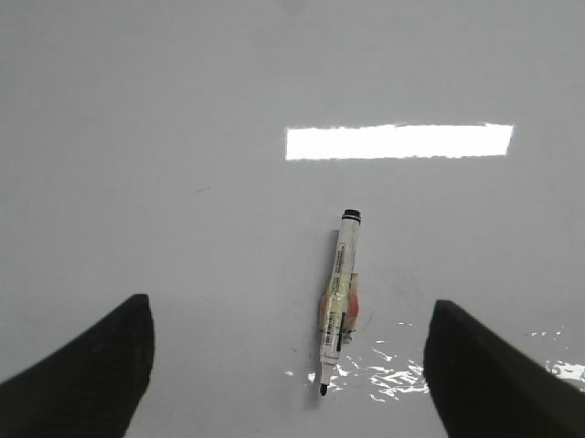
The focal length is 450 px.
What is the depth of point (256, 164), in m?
0.38
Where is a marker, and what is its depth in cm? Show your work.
Location: (340, 307)
Edges: (321, 302), (358, 303)
Apparent size = sqrt((358 - 321)^2 + (303 - 302)^2) = 37 px
Physical size: about 2.8 cm
Distance = focal length * physical size / apparent size = 450 * 2.8 / 37 = 34.1 cm
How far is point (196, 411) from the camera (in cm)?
32.6
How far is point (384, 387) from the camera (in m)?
0.34
